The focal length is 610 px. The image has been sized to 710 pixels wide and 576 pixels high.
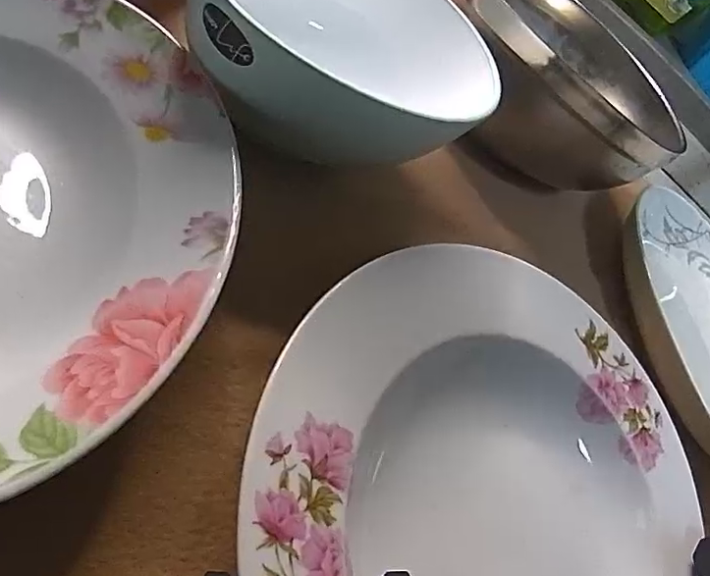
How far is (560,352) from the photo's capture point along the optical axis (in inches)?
8.33

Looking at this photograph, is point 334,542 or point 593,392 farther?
point 593,392

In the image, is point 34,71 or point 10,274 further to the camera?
point 34,71

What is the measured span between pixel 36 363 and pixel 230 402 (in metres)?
0.055

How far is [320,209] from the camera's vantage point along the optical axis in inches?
8.26

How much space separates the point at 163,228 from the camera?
0.149 meters

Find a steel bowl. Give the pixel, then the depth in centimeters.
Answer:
(565,66), 21.3 centimeters

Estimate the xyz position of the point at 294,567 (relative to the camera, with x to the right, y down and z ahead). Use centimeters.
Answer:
(-1.3, 6.0, 12.0)

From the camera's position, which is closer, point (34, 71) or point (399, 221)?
point (34, 71)

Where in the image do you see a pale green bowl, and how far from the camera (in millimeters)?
(339,46), 221 millimeters

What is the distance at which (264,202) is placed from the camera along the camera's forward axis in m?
0.199

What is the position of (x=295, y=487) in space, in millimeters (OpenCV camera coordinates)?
(-13, 45, 130)

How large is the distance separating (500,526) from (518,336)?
65mm

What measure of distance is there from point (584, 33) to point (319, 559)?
1.050 ft

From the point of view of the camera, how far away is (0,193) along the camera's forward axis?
151mm

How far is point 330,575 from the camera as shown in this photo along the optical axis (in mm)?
126

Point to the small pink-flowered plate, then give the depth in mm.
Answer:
(476, 507), 179 mm

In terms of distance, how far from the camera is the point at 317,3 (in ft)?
0.706

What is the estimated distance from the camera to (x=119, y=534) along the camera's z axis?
127 mm

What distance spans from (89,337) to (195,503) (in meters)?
0.050
